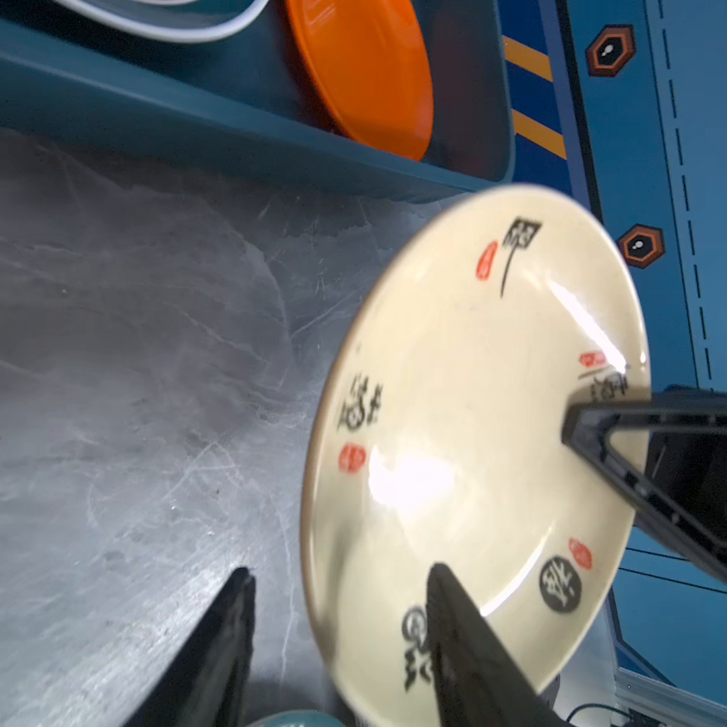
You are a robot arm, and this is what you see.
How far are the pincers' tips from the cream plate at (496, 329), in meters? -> Approx. 0.087 metres.
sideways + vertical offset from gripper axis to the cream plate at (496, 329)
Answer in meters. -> 0.052 metres right; 0.036 metres up.
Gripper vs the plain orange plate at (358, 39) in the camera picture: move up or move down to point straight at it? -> Up.
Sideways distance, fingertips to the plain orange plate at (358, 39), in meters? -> 0.016 metres right.
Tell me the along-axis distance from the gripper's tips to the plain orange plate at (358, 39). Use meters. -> Approx. 0.276 metres.
